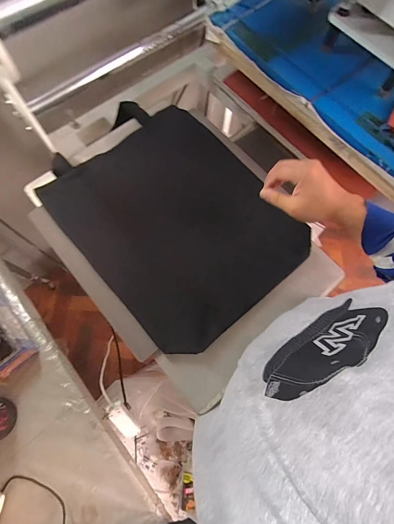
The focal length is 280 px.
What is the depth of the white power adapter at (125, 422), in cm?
68.7
